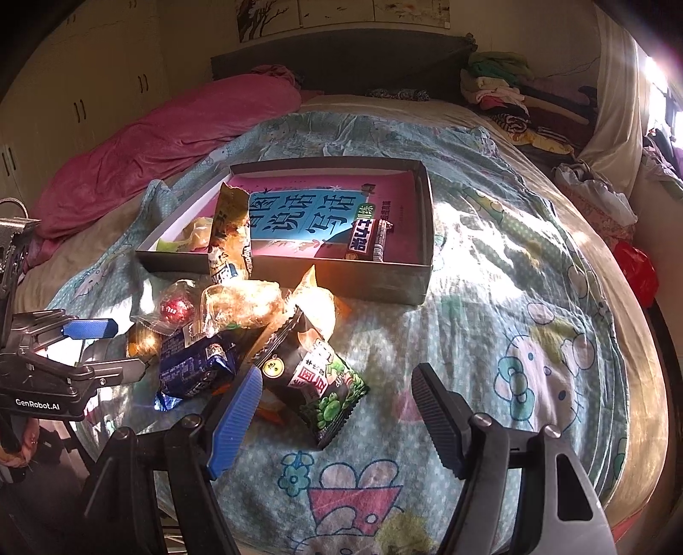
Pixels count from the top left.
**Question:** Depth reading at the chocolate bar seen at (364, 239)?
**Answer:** 0.21 m

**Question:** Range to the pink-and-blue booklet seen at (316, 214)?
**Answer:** 0.28 m

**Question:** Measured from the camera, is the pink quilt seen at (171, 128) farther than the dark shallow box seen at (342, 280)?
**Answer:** Yes

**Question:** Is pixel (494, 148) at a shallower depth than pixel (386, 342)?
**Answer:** No

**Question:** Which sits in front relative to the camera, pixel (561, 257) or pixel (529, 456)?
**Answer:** Pixel (529, 456)

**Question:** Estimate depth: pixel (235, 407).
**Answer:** 0.08 m

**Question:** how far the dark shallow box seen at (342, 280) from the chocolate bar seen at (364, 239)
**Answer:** 0.04 m

